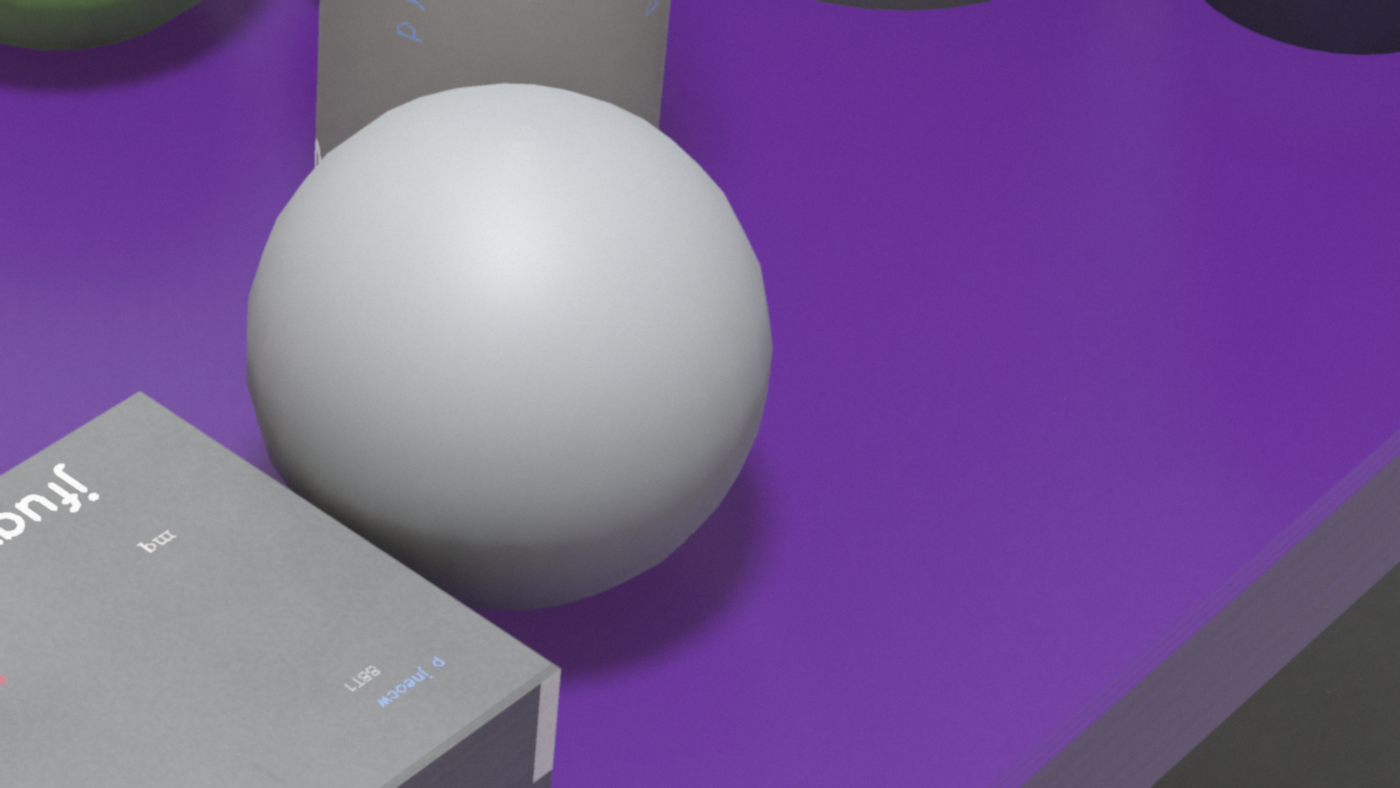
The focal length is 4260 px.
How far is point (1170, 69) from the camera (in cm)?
65.9
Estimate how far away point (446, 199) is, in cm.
51.3
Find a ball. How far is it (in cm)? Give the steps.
Position in the image: (510, 343)
Edge pixels: (296, 192), (733, 480)
Size in the image = sqrt((733 - 296)**2 + (480 - 192)**2) = 523 px
Actual size ~ 6.5 cm
Distance = focal length * actual size / size in the image = 4260 * 6.5 / 523 = 52.9 cm
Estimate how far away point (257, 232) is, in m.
0.609
